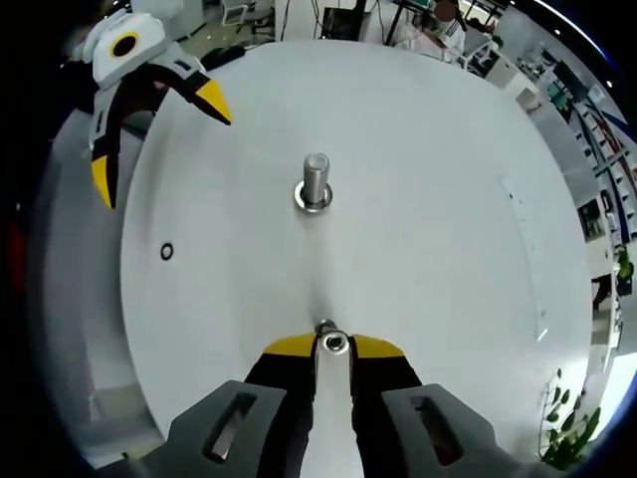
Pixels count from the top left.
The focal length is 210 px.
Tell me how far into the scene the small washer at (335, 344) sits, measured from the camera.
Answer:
About 0.121 m.
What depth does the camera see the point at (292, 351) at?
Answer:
About 0.083 m.
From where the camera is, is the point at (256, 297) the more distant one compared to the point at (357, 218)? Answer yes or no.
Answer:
No.
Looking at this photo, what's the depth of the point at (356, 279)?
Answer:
About 0.191 m.
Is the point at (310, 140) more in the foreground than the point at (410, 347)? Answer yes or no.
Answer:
No.
